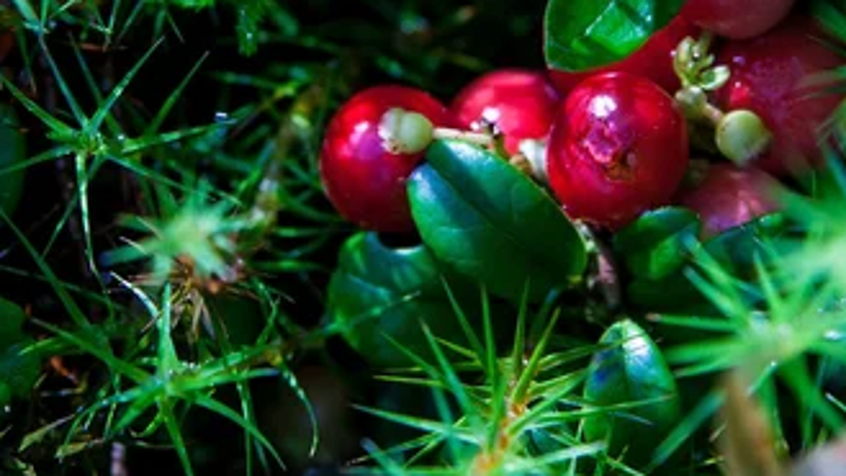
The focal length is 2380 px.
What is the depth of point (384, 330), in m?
0.14
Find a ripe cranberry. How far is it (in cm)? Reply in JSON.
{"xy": [615, 150], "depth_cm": 12.7}
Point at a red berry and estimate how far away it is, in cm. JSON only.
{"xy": [785, 91], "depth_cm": 13.0}
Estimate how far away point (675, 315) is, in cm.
13.1
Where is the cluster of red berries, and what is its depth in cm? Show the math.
Location: (631, 109)
Edge pixels: (322, 181), (837, 57)
Apparent size = sqrt((837 - 322)**2 + (181 - 57)**2) = 530 px
True size ~ 2.9 cm
Depth = focal length * true size / apparent size = 2380 * 2.9 / 530 = 13.0 cm
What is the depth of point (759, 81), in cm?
13.0
